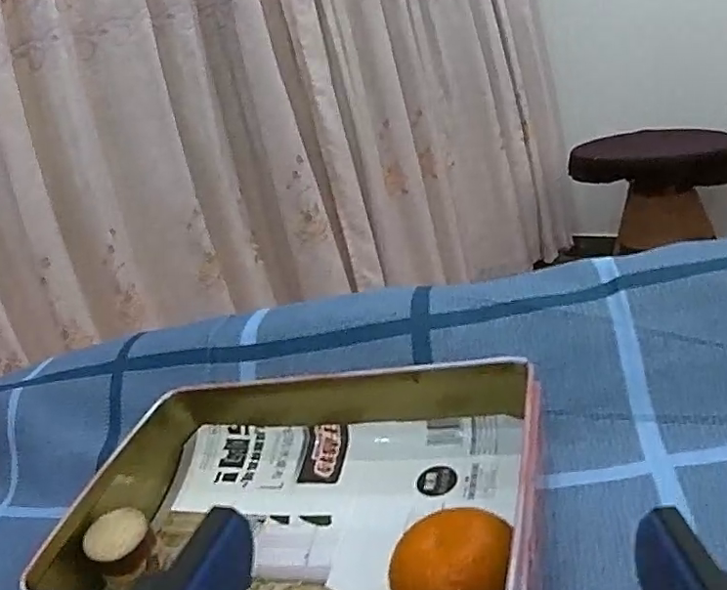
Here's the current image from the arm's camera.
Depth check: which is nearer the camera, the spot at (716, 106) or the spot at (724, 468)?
The spot at (724, 468) is the nearer one.
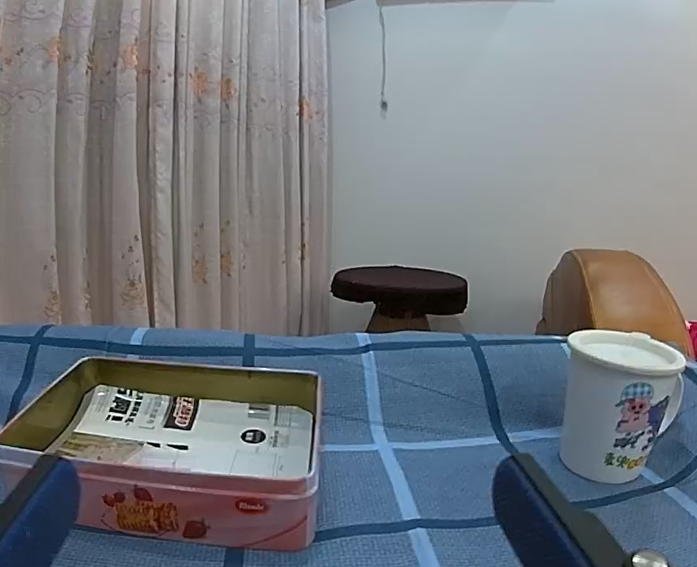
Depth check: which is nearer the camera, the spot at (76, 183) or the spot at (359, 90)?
The spot at (76, 183) is the nearer one.
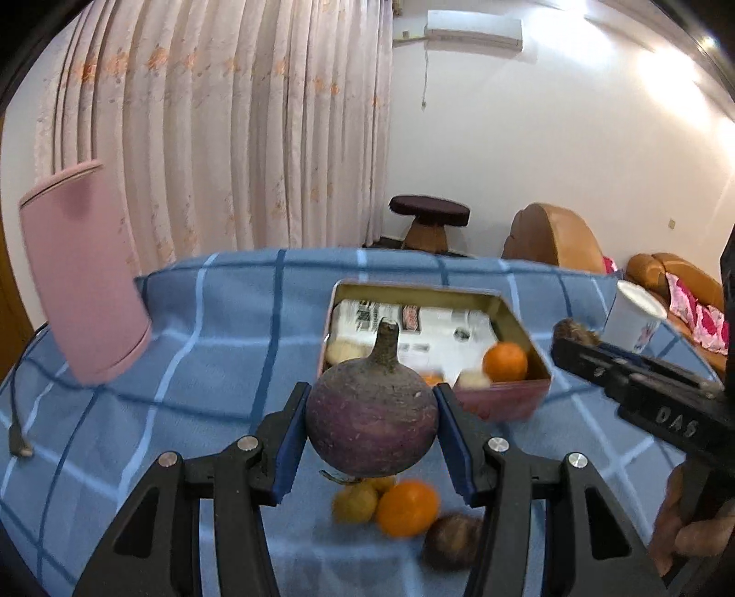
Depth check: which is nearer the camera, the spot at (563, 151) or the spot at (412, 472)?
The spot at (412, 472) is the nearer one.
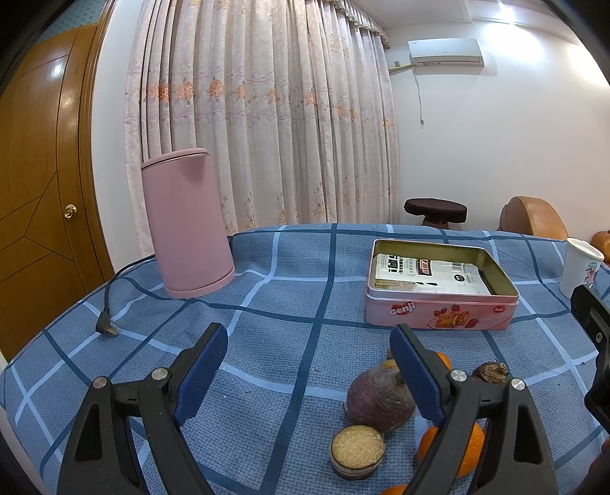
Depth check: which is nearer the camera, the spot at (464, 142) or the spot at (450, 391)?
The spot at (450, 391) is the nearer one.
